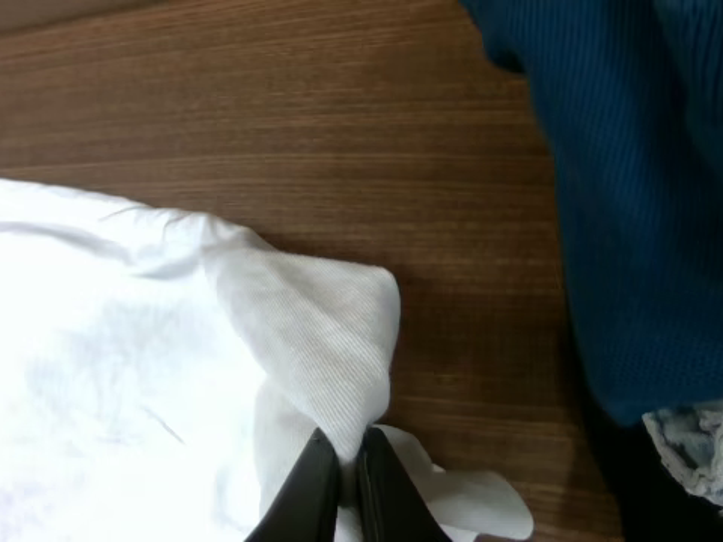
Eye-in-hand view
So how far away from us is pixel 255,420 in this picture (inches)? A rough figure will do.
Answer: 8 in
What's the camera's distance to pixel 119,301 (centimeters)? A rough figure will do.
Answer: 24 cm
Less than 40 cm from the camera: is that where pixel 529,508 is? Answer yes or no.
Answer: Yes
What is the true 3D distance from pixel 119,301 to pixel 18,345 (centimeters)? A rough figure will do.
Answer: 6 cm
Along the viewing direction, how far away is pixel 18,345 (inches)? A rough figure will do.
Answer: 10 in
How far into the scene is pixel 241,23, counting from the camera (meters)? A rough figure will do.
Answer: 0.26 m
